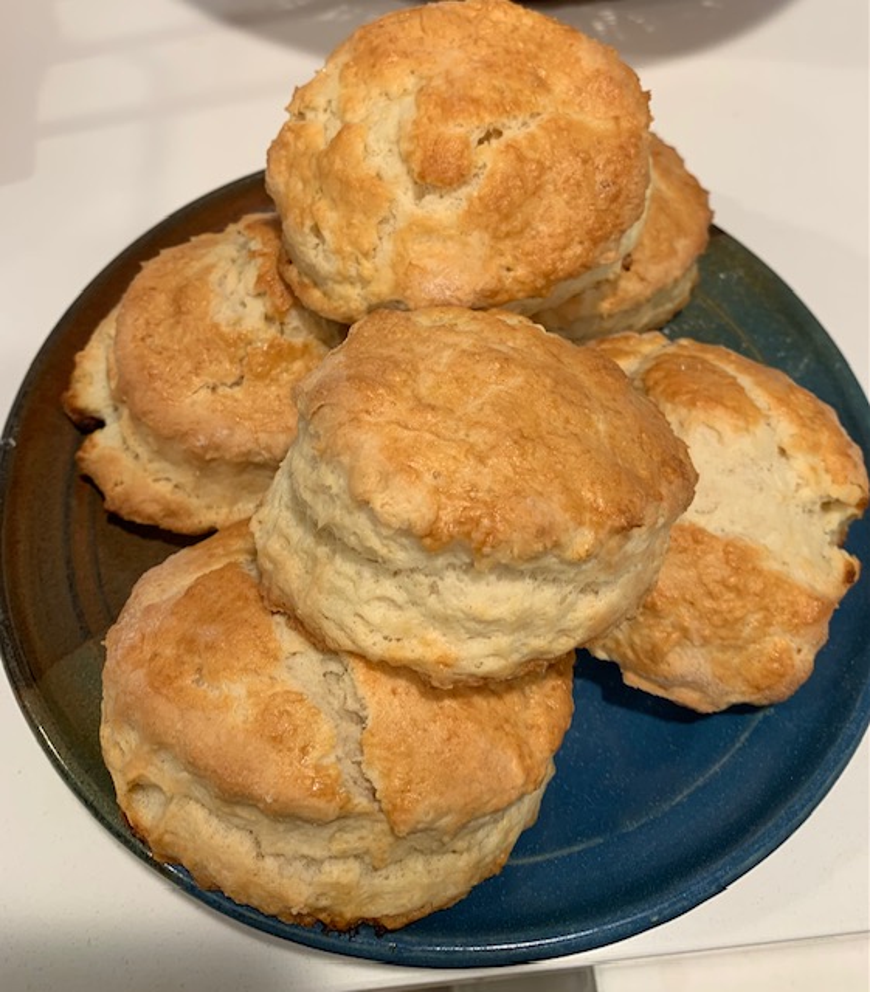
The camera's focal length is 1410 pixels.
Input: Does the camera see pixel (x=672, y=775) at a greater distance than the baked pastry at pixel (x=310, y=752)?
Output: yes
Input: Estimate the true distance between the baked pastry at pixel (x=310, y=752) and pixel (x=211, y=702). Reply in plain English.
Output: The direct distance between the baked pastry at pixel (x=310, y=752) and pixel (x=211, y=702) works out to 1.8 cm.
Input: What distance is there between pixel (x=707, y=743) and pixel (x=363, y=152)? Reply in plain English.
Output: The distance of pixel (x=707, y=743) from pixel (x=363, y=152) is about 12.1 cm.
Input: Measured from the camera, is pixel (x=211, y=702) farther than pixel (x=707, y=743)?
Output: no
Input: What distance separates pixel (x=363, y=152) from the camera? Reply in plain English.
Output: The range from the camera to pixel (x=363, y=152) is 23.7 cm.
